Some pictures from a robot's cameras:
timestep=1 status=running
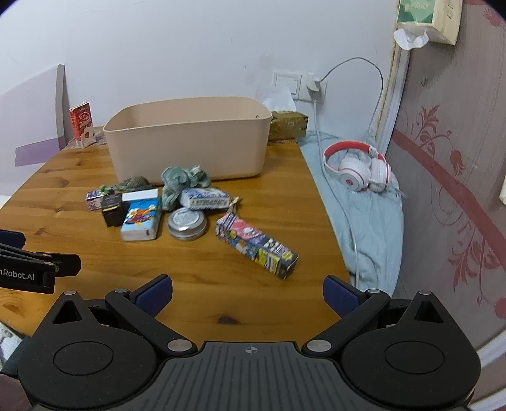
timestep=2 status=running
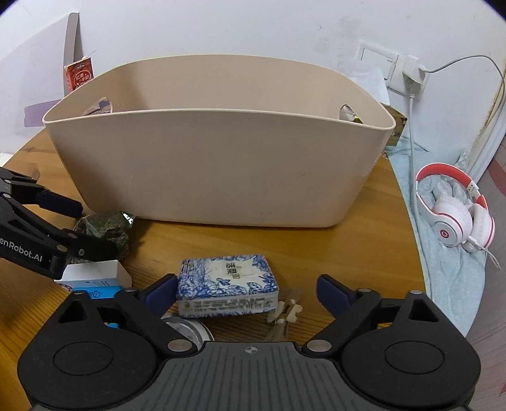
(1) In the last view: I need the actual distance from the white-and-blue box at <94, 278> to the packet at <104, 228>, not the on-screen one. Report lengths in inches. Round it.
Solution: Close to 2 in.
